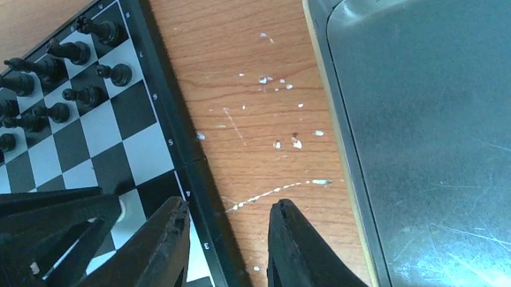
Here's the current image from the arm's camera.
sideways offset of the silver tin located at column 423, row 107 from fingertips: 9.2 cm right
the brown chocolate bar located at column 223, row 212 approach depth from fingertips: No brown chocolate bar in view
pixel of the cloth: Cloth not found
